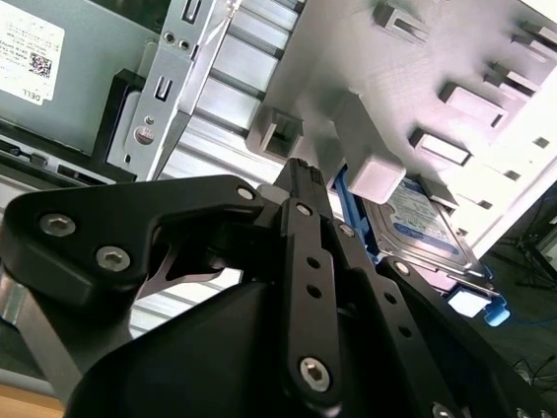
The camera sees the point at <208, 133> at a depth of 37.4 centimeters.
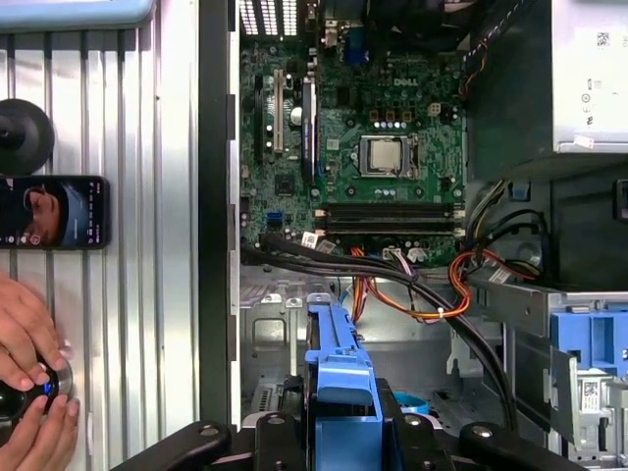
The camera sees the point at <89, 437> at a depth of 42.6 centimeters.
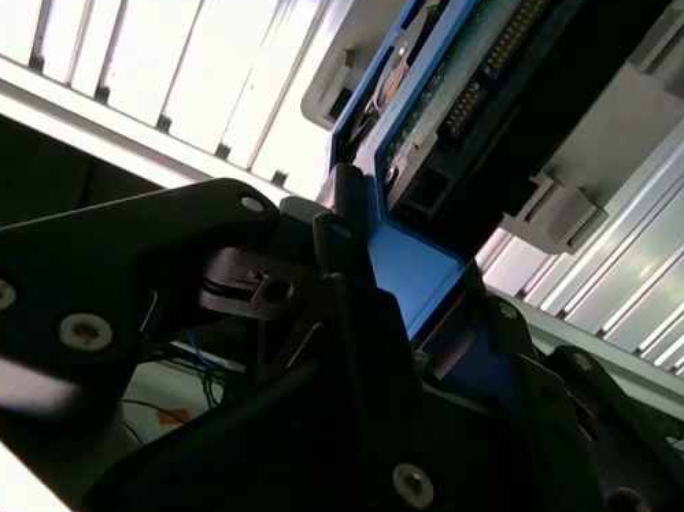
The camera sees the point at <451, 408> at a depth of 8.9 centimeters.
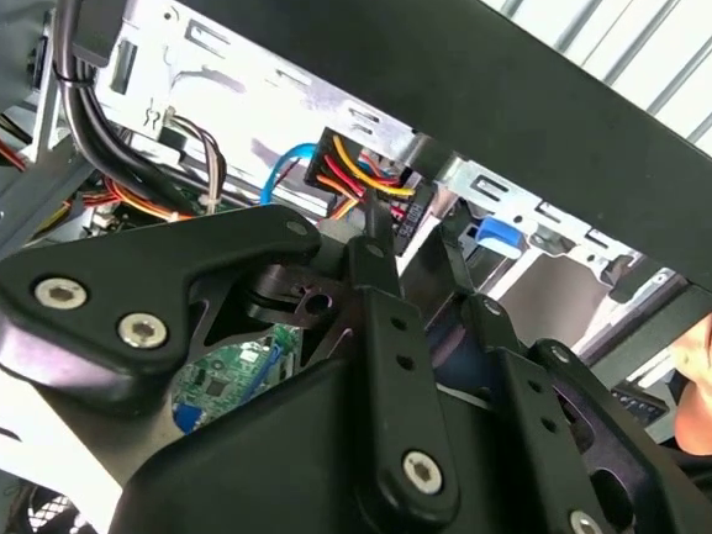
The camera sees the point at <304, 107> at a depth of 13.6 centimeters.
